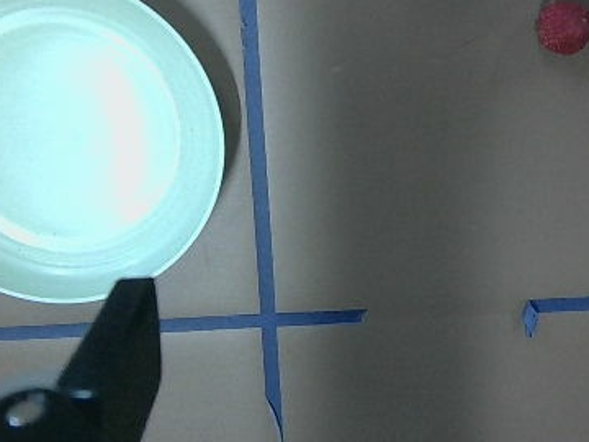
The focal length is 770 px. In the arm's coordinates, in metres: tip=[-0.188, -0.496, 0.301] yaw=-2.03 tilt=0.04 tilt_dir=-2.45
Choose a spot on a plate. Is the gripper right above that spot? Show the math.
Plate: at (49, 126)
Where the gripper would land: (343, 63)
Gap right in the image ≈ -0.176 m
Gap up in the image ≈ -0.035 m
Image right, in the arm's axes = (cos(yaw), sin(yaw)) = (cos(-2.03), sin(-2.03)) = (-0.443, -0.896)
Image up, in the arm's axes = (-sin(yaw), cos(yaw)) = (0.896, -0.443)
Move = gap right × image right + gap up × image up = -0.176 × (-0.443, -0.896) + (-0.035) × (0.896, -0.443) = (0.047, 0.173) m
Goal = tip + move = (-0.188, -0.496) + (0.047, 0.173) = (-0.141, -0.323) m
Length of the move = √(0.047² + 0.173²) = 0.179 m
Lined up (within 0.02 m)? 0.179 ≥ 0.02, so no
